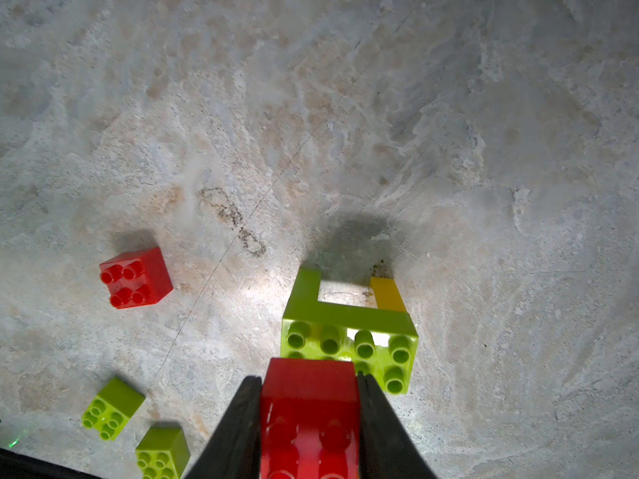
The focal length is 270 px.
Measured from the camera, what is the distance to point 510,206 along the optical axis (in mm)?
169

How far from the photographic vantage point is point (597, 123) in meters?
0.156

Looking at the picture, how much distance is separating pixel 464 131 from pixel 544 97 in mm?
44

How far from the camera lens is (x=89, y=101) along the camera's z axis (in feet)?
0.524

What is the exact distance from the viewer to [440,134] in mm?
162

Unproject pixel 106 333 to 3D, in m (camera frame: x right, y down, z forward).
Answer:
(-0.173, 0.071, 0.208)

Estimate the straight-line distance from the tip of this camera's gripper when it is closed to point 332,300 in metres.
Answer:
0.097

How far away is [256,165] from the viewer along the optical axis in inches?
6.61

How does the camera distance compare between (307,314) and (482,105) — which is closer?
(307,314)

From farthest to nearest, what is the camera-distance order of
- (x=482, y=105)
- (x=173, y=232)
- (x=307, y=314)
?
(x=173, y=232) → (x=482, y=105) → (x=307, y=314)

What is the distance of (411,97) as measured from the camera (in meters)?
0.156

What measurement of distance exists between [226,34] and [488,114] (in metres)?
0.155

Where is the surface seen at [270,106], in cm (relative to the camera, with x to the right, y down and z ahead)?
(-2.9, -7.4, 15.8)

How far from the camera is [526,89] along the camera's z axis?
0.508 ft

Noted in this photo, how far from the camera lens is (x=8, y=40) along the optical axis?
15.1cm

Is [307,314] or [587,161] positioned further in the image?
[587,161]

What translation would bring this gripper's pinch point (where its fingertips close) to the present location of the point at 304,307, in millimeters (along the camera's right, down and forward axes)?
(-3, -16, 46)

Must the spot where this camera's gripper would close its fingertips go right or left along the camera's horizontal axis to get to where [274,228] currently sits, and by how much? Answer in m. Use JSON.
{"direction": "left", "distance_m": 0.025}

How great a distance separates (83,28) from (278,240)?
164mm

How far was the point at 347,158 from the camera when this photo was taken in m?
0.166

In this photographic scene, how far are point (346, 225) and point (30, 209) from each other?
0.225 m

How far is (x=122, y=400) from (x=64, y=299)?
89mm

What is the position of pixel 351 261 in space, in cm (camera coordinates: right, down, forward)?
(2.1, 1.4, 18.4)

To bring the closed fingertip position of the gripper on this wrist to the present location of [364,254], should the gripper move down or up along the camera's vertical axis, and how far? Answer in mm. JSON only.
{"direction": "up", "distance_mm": 41}

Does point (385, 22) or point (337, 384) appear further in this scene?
point (385, 22)

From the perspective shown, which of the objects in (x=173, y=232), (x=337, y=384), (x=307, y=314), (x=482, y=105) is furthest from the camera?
(x=173, y=232)

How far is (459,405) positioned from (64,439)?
0.355 metres
